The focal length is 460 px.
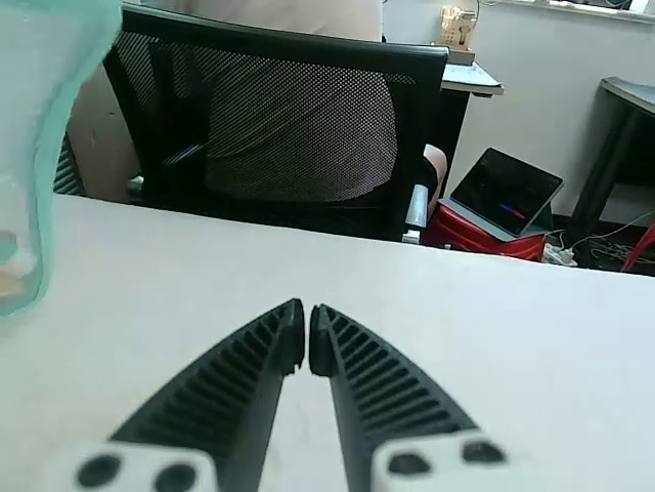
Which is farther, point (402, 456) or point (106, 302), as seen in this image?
point (106, 302)

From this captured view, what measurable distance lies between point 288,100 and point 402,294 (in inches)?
12.75

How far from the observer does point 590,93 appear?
6.286 ft

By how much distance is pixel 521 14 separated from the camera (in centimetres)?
175.7

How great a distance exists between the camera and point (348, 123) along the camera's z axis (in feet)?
2.058

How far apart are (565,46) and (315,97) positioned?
5.359 ft

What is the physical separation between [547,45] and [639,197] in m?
0.825

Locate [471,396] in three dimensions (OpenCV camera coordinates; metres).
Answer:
(0.099, 0.111, 0.345)

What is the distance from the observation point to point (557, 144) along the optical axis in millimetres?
2023

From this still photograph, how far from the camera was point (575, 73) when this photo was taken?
1874 mm

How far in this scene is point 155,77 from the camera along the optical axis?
0.641m

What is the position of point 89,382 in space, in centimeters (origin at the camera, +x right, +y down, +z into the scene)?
(-16.2, 8.9, 30.2)

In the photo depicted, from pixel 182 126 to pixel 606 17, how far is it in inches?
71.11

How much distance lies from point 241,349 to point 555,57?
2095mm

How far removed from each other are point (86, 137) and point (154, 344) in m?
1.030

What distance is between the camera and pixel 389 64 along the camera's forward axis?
55.3 cm

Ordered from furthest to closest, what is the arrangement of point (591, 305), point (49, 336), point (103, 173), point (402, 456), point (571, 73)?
point (571, 73) > point (103, 173) > point (591, 305) > point (49, 336) > point (402, 456)

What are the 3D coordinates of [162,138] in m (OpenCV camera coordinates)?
(-0.268, -0.163, 0.704)

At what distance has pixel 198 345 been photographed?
1.134 ft

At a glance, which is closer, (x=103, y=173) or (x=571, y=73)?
(x=103, y=173)

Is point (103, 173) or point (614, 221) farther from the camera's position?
point (614, 221)

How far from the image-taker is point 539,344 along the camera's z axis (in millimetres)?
410

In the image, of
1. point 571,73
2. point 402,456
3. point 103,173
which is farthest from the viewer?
point 571,73
